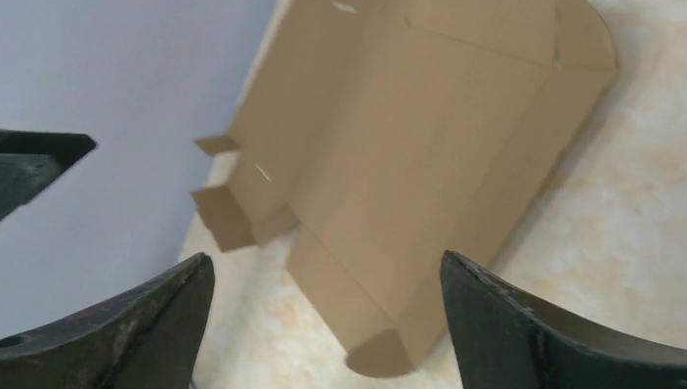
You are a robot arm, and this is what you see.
Estimate the camera's range to point x=171, y=65.
a) 107.0 cm
b) 238.4 cm
c) 159.7 cm
d) 71.7 cm

d

Estimate the camera's range to point x=136, y=387.
a) 8.8 cm
b) 12.5 cm

a

Estimate the camera's range to point x=111, y=152.
a) 70.8 cm
b) 33.9 cm

a

Estimate the camera's range to point x=654, y=200.
a) 125.0 cm
b) 26.1 cm
c) 57.1 cm
d) 273.3 cm

b

Estimate the camera's range to point x=138, y=37.
a) 34.5 cm
b) 67.6 cm

b

Estimate the camera's range to point x=571, y=15.
a) 108.8 cm
b) 49.0 cm
c) 73.0 cm
d) 32.9 cm

d

How far off is point x=474, y=86 from whoever took this picture?
a) 38.2 cm
b) 63.7 cm

a

Q: distance between point x=171, y=65 and point x=571, y=15?
a) 87.8 cm
b) 125.6 cm
c) 179.6 cm
d) 61.4 cm

d

